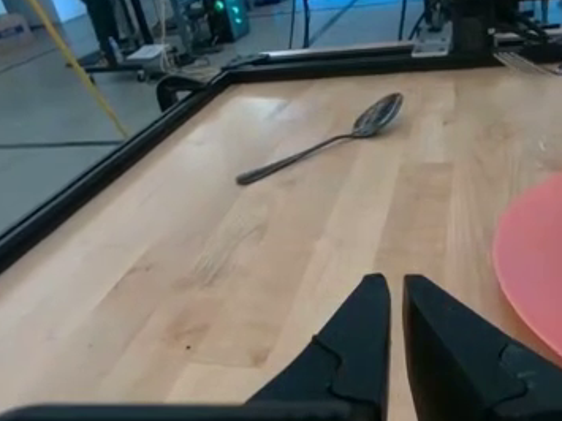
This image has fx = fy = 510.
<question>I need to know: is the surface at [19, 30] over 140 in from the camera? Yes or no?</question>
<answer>yes</answer>
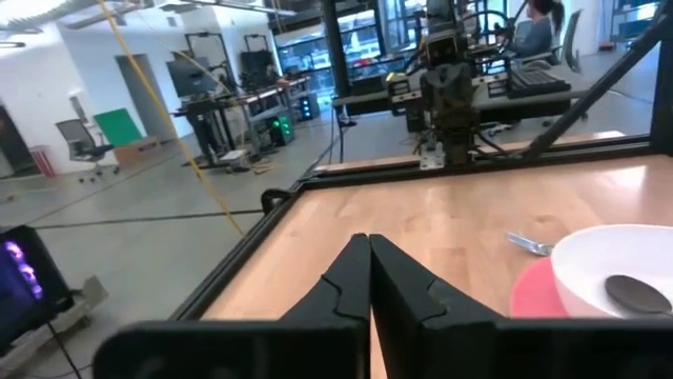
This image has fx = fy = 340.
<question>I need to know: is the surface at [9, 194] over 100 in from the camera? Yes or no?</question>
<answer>yes</answer>
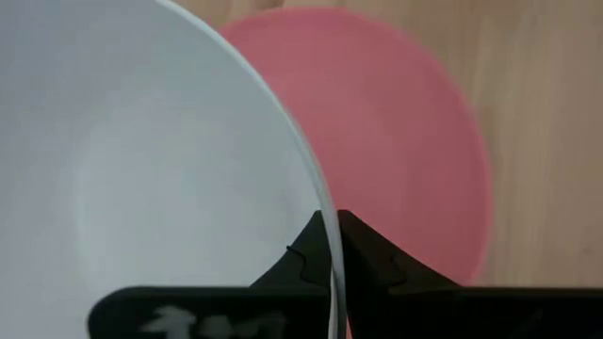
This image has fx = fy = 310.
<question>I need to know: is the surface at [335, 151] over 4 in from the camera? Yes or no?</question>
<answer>yes</answer>
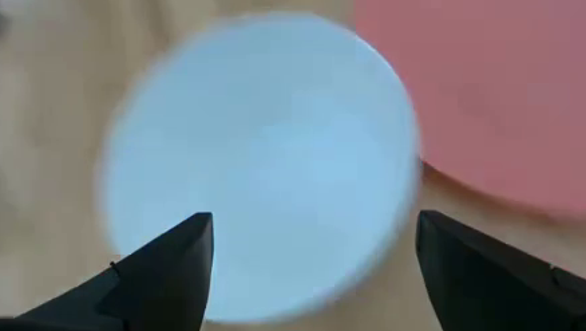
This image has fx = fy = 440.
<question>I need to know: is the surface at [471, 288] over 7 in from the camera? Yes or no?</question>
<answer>no</answer>
